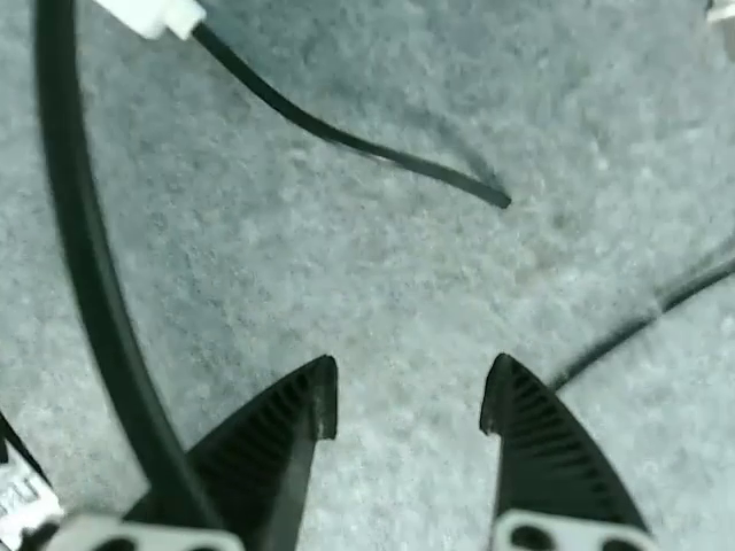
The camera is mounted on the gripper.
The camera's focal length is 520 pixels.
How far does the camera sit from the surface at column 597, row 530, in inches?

roughly 3.0 in

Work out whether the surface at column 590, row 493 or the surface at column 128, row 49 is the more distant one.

the surface at column 128, row 49

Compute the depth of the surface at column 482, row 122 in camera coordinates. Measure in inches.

roughly 7.3 in

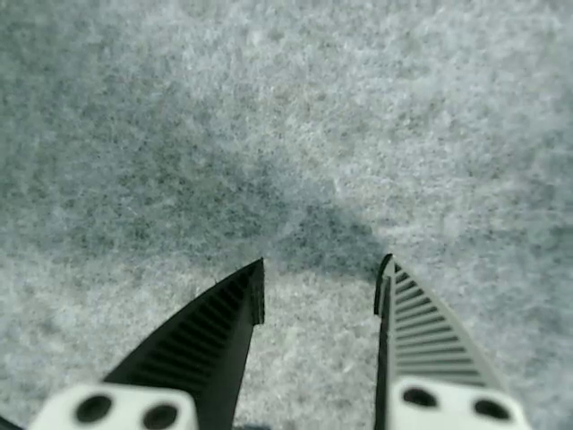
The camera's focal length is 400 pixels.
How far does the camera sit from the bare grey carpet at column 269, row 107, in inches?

roughly 4.4 in

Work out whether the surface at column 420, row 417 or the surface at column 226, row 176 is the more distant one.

the surface at column 226, row 176

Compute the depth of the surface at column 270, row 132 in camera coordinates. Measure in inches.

roughly 4.5 in

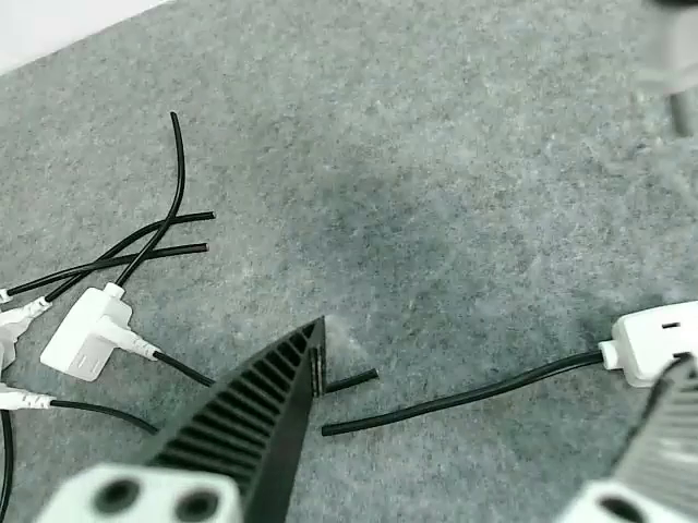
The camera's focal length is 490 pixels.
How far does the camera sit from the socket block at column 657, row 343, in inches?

roughly 7.8 in

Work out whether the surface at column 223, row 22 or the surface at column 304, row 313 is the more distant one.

the surface at column 223, row 22

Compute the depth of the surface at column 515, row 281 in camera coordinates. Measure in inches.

roughly 9.5 in

